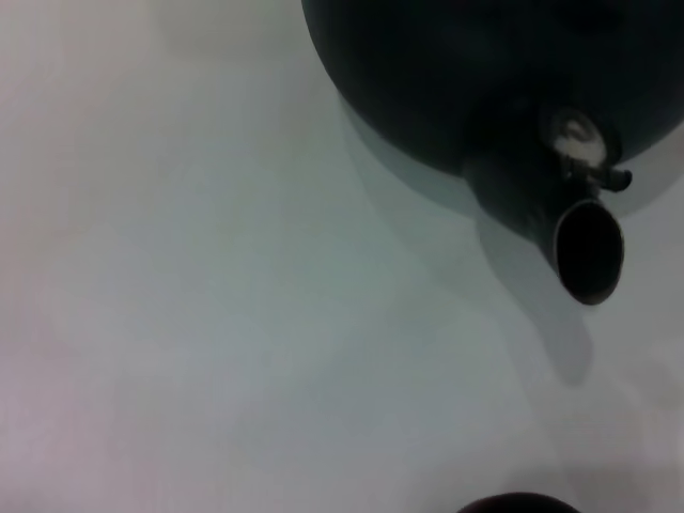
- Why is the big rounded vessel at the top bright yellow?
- It isn't yellow; it's dark, nearly black.
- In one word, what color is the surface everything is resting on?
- White
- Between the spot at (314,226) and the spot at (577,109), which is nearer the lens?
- The spot at (577,109) sits closer.
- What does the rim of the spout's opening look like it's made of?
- It looks like it's made of thin metal.
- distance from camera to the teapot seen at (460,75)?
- About 143 millimeters from the camera.
